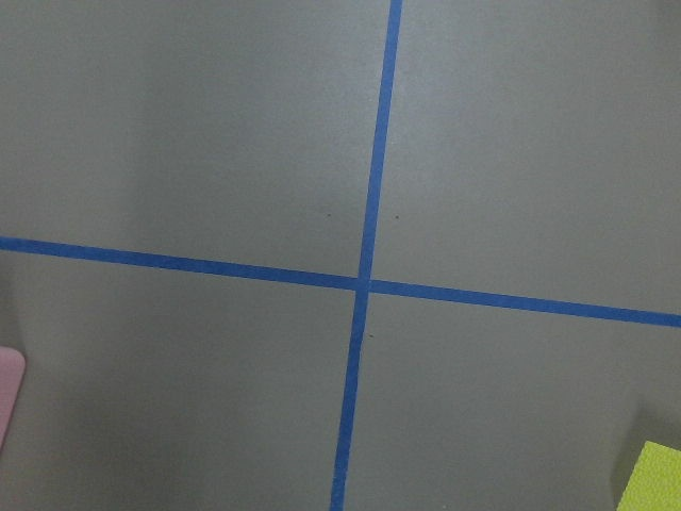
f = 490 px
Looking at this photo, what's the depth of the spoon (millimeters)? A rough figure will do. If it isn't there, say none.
none
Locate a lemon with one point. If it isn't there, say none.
none
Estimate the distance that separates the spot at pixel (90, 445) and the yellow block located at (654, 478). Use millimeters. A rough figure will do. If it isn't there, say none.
approx. 413 mm
